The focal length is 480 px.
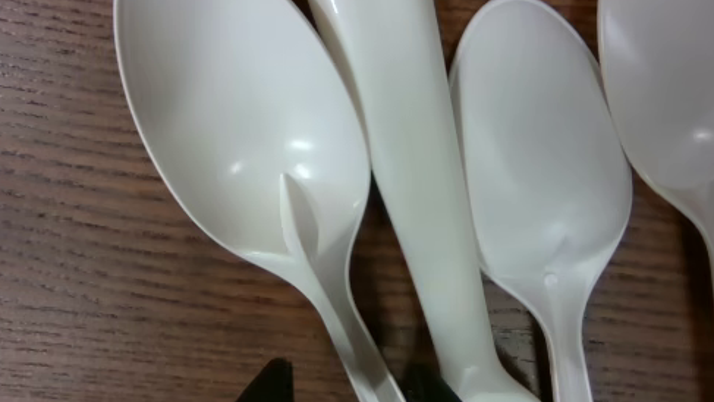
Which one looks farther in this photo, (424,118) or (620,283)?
(620,283)

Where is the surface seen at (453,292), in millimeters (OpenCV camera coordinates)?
(19, 18, 96)

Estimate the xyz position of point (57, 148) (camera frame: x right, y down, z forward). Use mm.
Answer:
(-59, -10, 93)

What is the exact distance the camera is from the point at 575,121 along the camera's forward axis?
92 millimetres

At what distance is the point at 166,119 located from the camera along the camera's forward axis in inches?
3.29

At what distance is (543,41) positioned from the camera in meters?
0.089

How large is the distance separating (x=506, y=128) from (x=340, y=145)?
0.104 ft

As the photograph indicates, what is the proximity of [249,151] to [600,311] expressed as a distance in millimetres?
85

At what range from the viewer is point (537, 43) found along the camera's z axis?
0.089 metres

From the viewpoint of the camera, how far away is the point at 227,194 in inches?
3.49

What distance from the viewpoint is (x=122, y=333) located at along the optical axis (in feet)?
0.341

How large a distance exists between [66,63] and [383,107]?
2.39 inches

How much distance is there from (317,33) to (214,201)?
37 mm

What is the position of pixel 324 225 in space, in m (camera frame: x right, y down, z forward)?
(-0.006, 0.005, 0.091)

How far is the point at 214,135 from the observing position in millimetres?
86

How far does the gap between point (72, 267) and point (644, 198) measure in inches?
4.85

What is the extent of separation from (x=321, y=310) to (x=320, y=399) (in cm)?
2.9

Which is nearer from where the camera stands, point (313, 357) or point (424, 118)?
point (424, 118)

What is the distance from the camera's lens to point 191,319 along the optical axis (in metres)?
0.104

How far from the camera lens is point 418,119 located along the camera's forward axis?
8.6 centimetres
